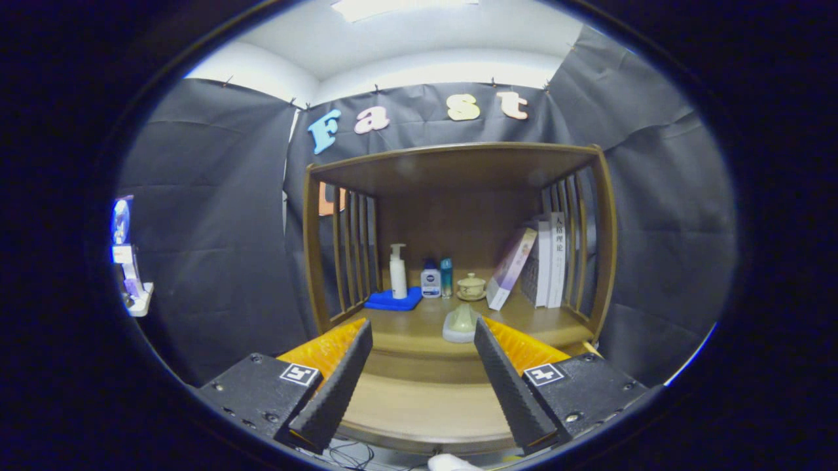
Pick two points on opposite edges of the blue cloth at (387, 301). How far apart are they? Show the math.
Real size: about 16.4 cm
Edges: (364, 305), (421, 297)
Size in pixels = sqrt((421 - 364)^2 + (305 - 297)^2) = 58 px
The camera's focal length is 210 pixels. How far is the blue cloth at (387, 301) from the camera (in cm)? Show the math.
Depth = focal length * real size / size in pixels = 210 * 16.4 / 58 = 59.4 cm
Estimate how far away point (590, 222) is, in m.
0.868
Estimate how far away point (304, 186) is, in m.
0.366
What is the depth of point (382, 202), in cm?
69.7
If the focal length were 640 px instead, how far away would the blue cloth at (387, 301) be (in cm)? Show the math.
Depth = focal length * real size / size in pixels = 640 * 16.4 / 58 = 181.0 cm
